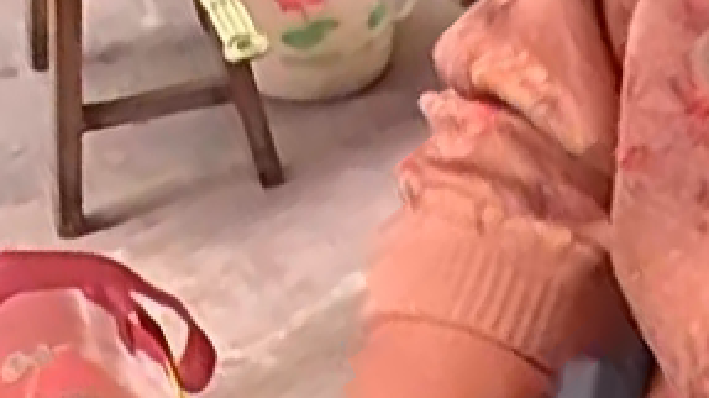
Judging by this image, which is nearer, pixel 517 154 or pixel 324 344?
pixel 517 154

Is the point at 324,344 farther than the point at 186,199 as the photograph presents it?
No

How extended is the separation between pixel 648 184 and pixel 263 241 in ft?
3.061

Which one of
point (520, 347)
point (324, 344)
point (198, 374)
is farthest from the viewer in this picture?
point (324, 344)

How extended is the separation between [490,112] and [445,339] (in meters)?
0.067

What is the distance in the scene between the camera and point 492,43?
1.359 ft

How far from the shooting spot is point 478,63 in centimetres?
41.3

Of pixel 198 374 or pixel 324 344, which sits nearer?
pixel 198 374

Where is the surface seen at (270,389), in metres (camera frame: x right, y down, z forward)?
(-0.065, 0.148, 1.101)

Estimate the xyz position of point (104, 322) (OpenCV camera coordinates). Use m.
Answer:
(-0.142, 0.070, 0.807)

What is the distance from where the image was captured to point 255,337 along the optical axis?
1127 mm

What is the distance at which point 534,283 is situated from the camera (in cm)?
37.7

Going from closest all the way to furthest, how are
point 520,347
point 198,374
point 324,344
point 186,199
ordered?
point 520,347
point 198,374
point 324,344
point 186,199

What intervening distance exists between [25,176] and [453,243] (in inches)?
38.23

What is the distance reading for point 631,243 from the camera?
0.290 m

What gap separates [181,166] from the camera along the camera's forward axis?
1.278 m

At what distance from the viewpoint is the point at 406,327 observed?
0.386 m

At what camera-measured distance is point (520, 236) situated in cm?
38.4

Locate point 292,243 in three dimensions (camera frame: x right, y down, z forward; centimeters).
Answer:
(-5.3, 3.8, 121.1)

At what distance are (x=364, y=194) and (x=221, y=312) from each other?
0.647ft

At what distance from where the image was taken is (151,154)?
1260mm

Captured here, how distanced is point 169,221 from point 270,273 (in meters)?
0.123

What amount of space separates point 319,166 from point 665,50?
1.036 m
